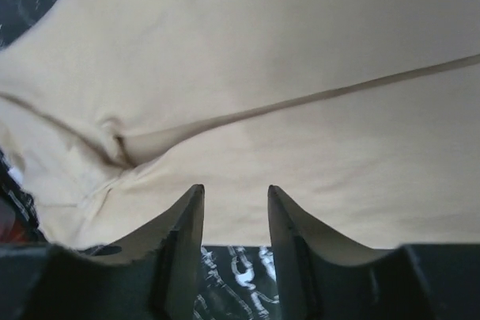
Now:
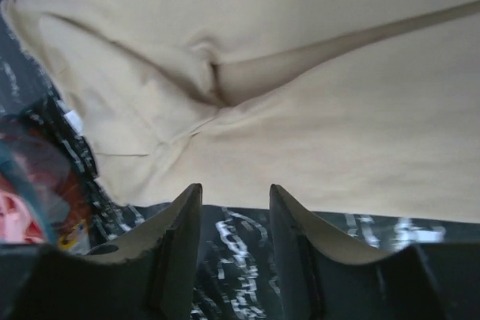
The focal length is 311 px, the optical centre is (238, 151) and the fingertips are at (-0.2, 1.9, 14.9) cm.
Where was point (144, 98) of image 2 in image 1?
[70, 160]
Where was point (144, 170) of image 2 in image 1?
[77, 218]
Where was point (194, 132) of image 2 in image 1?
[109, 188]
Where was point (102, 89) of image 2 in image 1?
[37, 151]
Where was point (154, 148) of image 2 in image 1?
[81, 200]
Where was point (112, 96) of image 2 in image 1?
[46, 157]
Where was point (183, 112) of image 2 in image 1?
[99, 172]
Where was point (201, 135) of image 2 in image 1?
[115, 190]
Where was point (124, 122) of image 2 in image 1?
[56, 178]
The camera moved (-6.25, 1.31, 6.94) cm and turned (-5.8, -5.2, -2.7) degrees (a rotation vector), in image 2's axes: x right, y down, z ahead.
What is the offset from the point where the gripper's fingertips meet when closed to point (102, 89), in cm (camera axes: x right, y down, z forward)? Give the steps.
In image 1: (37, 151)
Lens distortion: small, but there's too little parallax to triangulate reliably
Estimated depth ≈ 28.5 cm
Right of the camera ≈ -12.6 cm
Down from the camera ≈ -5.8 cm
Offset = (right, down, depth) - fingertips = (-12.6, -5.8, 28.5) - (-0.2, 1.9, 14.9) = (-12.4, -7.7, 13.6) cm
Between the fingers? no
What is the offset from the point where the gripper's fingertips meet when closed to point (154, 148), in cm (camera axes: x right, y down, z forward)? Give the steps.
In image 1: (81, 200)
Lens distortion: small
Without the rotation = (81, 200) rotated by (5.8, 5.2, 2.7) degrees = (115, 160)
Parallax in x = 115 - 154 = -39 px
Pixels from centre = 115 - 238 = -123 px
Depth = (focal length * move right - pixels from centre * move ahead) / parallax = (311 * (-6.25) - (-123) * 6.94) / (-39) = (-1943.75 - (-853.62)) / (-39) = -1090.13 / (-39) = 28.0 cm
Right of the camera = (x - centre x) * depth / focal length = (154 - 238) * 28.0 / 311 = -7.6 cm
Down from the camera = (y - centre y) * depth / focal length = (148 - 151) * 28.0 / 311 = -0.3 cm
Offset = (right, down, depth) - fingertips = (-7.6, -0.3, 28.0) - (-0.2, 1.9, 14.9) = (-7.4, -2.2, 13.1) cm
Between the fingers? no
